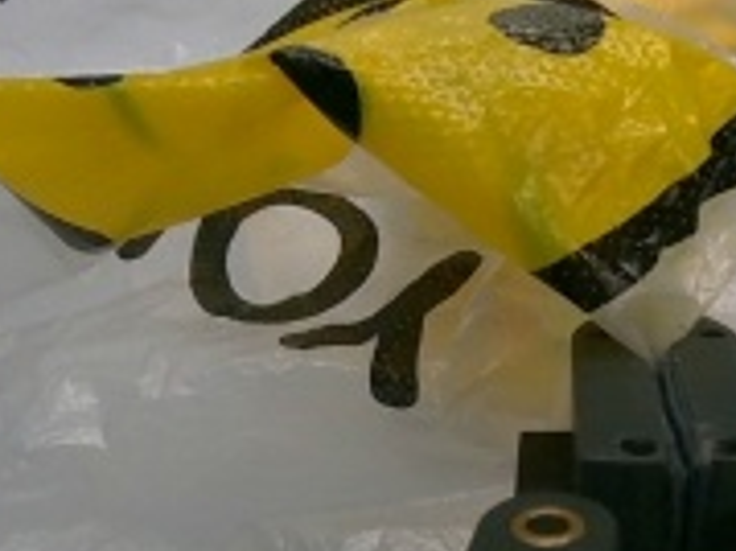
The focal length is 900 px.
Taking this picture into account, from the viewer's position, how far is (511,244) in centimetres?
9.5

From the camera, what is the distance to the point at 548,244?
0.307 ft

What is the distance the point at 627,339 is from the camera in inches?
3.97

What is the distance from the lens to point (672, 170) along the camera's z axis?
0.324 ft

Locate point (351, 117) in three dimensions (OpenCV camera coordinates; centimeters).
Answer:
(-0.1, -1.6, 9.3)

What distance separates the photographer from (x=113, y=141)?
0.097m

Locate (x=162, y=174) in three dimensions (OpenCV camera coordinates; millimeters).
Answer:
(-20, -10, 99)

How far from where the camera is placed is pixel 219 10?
0.152 m

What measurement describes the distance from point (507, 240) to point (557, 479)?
0.026 metres

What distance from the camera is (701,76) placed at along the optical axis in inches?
3.95

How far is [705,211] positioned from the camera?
0.104m

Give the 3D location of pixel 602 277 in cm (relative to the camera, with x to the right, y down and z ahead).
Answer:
(2.6, 0.0, 9.6)

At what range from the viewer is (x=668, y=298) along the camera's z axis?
10.3 centimetres

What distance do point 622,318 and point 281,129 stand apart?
1.67 inches

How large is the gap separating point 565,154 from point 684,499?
1.50 inches
